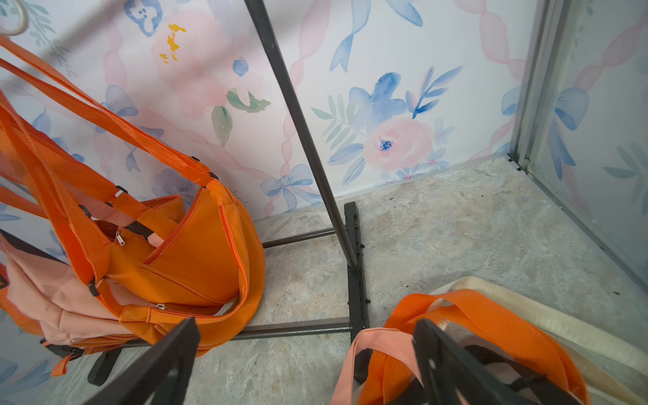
> What is the projected distance from the fingertips to the orange bag @ 194,267 along the approach direction, in cm? Return JSON.
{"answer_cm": 24.5}
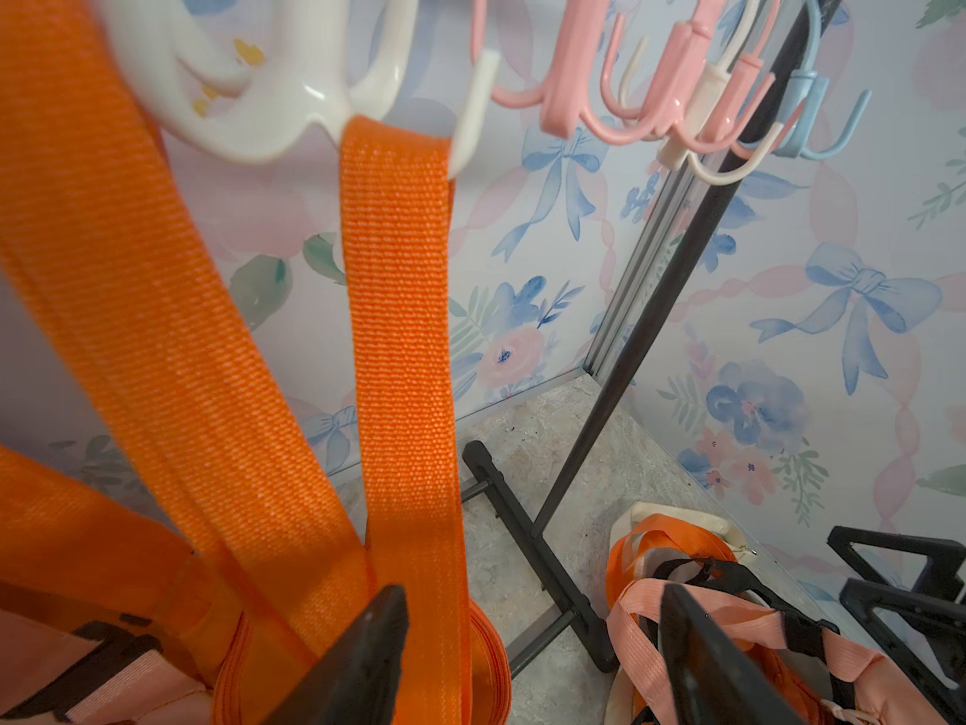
> What is the projected distance from the fingertips to the orange bag @ 130,341 along the approach direction, in cm? Return JSON.
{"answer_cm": 0.8}
